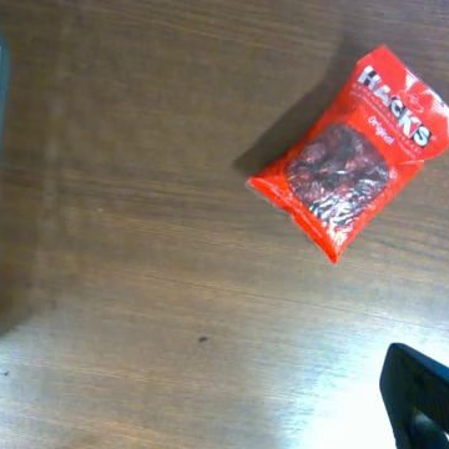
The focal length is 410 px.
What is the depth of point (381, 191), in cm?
35.6
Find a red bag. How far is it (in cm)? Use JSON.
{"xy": [388, 126], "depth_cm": 34.9}
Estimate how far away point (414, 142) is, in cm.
35.3
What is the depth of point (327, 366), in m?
0.409
